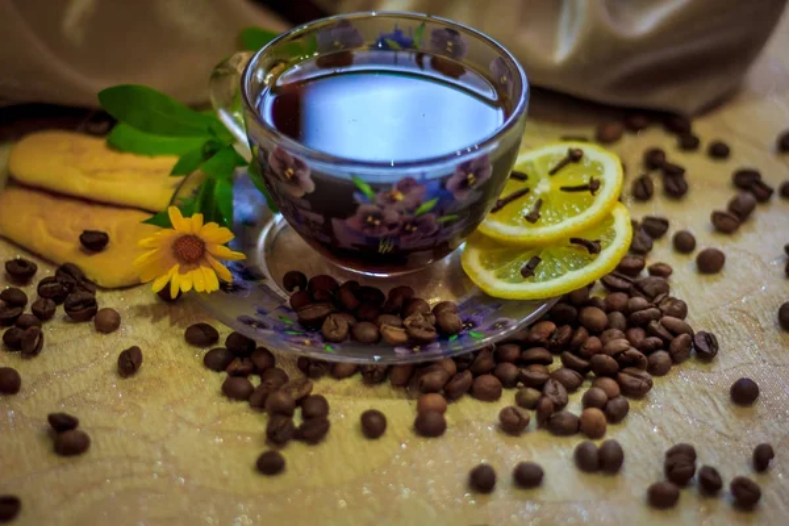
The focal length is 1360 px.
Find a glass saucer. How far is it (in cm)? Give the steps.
Location: (291, 253)
Edge pixels: (230, 271), (533, 321)
Apparent size = √((533 − 230)² + (321 − 271)²) = 307 px
Actual size ≈ 10.5 cm
Distance = focal length × actual size ÷ apparent size = 1360 × 10.5 ÷ 307 = 46.5 cm
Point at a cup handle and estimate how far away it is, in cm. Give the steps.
Location: (230, 92)
Edge pixels: (229, 58), (241, 143)
Apparent size = √((241 − 229)² + (143 − 58)²) = 86 px
Actual size ≈ 3.1 cm
Distance = focal length × actual size ÷ apparent size = 1360 × 3.1 ÷ 86 = 49.0 cm
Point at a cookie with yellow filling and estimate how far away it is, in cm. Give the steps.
Location: (92, 170)
Edge pixels: (11, 153), (176, 187)
Apparent size = √((176 − 11)² + (187 − 153)²) = 168 px
Actual size ≈ 6.5 cm
Distance = focal length × actual size ÷ apparent size = 1360 × 6.5 ÷ 168 = 52.6 cm
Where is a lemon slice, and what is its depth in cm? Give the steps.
Location: (551, 261)
Edge pixels: (470, 276), (629, 243)
Apparent size = √((629 − 470)² + (276 − 243)²) = 162 px
Actual size ≈ 5.6 cm
Distance = focal length × actual size ÷ apparent size = 1360 × 5.6 ÷ 162 = 47.0 cm
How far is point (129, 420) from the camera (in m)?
0.439
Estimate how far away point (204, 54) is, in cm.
57.3
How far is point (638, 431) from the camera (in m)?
0.441
